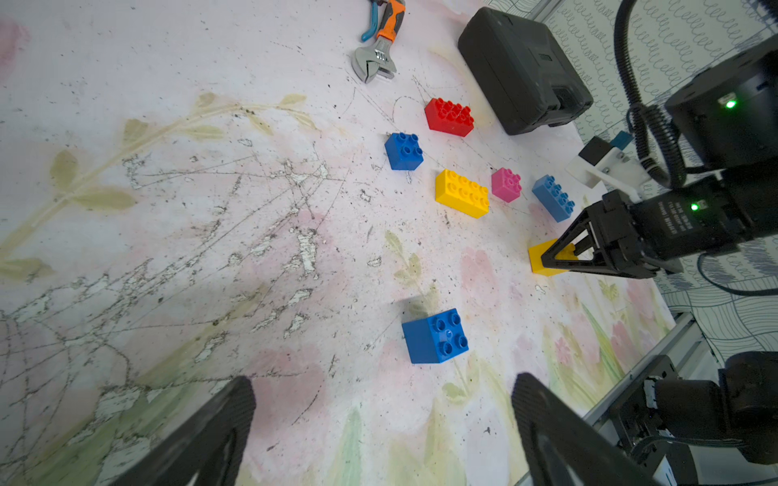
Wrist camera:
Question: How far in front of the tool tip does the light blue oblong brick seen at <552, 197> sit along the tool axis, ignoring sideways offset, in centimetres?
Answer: Around 32.7 centimetres.

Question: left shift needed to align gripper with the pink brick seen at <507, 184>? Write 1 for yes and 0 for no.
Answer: 0

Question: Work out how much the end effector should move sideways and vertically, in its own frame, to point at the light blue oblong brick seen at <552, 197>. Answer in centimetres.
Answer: Right 25.4 centimetres, down 4.9 centimetres.

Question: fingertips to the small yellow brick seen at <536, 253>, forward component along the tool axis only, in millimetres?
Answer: Around 246 millimetres.

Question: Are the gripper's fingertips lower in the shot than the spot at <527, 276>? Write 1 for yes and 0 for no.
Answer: 1.

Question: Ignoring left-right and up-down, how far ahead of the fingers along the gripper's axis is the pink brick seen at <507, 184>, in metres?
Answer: Around 0.285 metres.

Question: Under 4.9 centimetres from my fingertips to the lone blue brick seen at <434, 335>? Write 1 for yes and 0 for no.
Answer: 0

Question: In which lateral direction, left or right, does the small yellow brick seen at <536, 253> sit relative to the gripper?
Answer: Right.

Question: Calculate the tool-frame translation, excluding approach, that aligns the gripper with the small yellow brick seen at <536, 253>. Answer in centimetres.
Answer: Right 19.9 centimetres, down 9.1 centimetres.

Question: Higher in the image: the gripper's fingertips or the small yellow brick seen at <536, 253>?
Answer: The small yellow brick seen at <536, 253>.

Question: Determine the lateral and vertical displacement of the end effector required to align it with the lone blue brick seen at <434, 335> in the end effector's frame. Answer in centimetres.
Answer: Right 3.9 centimetres, down 6.7 centimetres.

